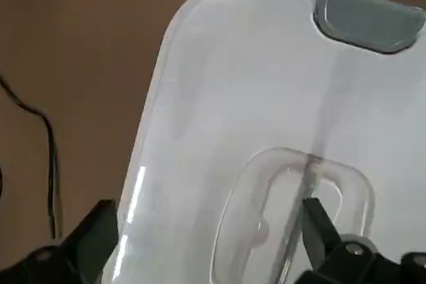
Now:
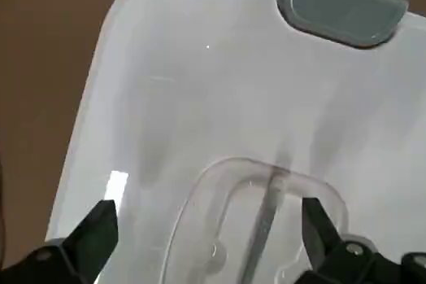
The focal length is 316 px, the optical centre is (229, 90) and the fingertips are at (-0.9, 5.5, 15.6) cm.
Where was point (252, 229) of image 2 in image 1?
[291, 209]
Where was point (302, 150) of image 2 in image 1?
[333, 140]
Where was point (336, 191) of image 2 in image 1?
[364, 176]
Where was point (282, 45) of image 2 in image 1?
[316, 52]
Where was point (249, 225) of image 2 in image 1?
[288, 205]
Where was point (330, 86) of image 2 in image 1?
[358, 87]
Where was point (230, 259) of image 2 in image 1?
[272, 233]
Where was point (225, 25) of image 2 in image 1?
[268, 36]
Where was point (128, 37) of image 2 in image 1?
[186, 49]
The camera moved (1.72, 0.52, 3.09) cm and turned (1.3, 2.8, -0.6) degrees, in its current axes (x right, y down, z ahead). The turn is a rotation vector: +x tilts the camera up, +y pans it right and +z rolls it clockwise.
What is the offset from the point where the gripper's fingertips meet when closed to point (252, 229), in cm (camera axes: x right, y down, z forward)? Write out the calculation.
Same point in image 1: (291, 209)
Lens distortion: small
Corrected for the turn = (291, 209) rotated by (-1.3, -2.8, 0.6) degrees = (274, 217)
Disparity in x = 274 - 252 = 22 px
Pixels from centre = 274 - 229 = 45 px
Depth = (focal length * move right - pixels from centre * move ahead) / disparity = (316 * 1.72 - 45 * 3.09) / 22 = (543.52 - 139.05) / 22 = 404.47 / 22 = 18.4 cm
Right of the camera = (x - centre x) * depth / focal length = (252 - 229) * 18.4 / 316 = 1.3 cm
Down from the camera = (y - centre y) * depth / focal length = (229 - 90) * 18.4 / 316 = 8.1 cm
Offset = (right, down, depth) - fingertips = (1.3, 8.1, 18.4) - (-0.9, 5.5, 15.6) = (2.2, 2.6, 2.8) cm
Would the fingertips close on that exact spot? no
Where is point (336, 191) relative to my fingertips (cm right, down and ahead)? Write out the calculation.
Same point in image 1: (364, 176)
Lens distortion: small
Corrected for the turn = (364, 176) rotated by (-1.3, -2.8, 0.6) degrees = (346, 183)
Disparity in x = 346 - 336 = 10 px
Pixels from centre = 346 - 229 = 117 px
Depth = (focal length * move right - pixels from centre * move ahead) / disparity = (316 * 1.72 - 117 * 3.09) / 10 = (543.52 - 361.53) / 10 = 181.99 / 10 = 18.2 cm
Right of the camera = (x - centre x) * depth / focal length = (336 - 229) * 18.2 / 316 = 6.2 cm
Down from the camera = (y - centre y) * depth / focal length = (191 - 90) * 18.2 / 316 = 5.8 cm
Offset = (right, down, depth) - fingertips = (6.2, 5.8, 18.2) - (-0.9, 5.5, 15.6) = (7.1, 0.3, 2.6) cm
Would the fingertips close on that exact spot? no
